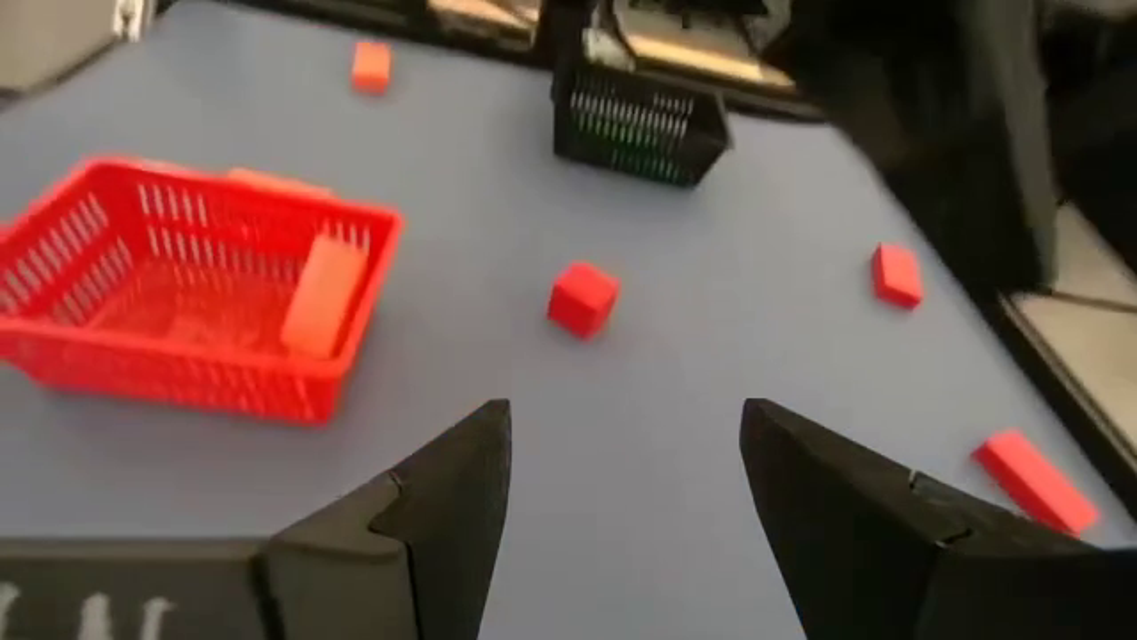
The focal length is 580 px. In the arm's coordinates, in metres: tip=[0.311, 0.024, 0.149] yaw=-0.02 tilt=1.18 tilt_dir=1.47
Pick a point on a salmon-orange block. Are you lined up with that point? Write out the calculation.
Salmon-orange block: pixel (327, 292)
Where the gripper would land if lowered straight down: below the picture
Offset right in the picture: about -0.108 m
Offset up in the picture: about 0.145 m
Picture right, in the arm's axes = (cos(yaw), sin(yaw)) = (cos(-0.02), sin(-0.02)) = (1.000, -0.020)
Picture up, in the arm's axes = (-sin(yaw), cos(yaw)) = (0.020, 1.000)
Move = offset right * picture right + offset up * picture up = -0.108 * (1.000, -0.020) + 0.145 * (0.020, 1.000) = (-0.105, 0.147) m
Goal = tip + move = (0.311, 0.024) + (-0.105, 0.147) = (0.206, 0.171) m
Length of the move = sqrt((-0.105)^2 + 0.147^2) = 0.181 m
Lined up (within 0.02 m)? 0.181 >= 0.02, so no
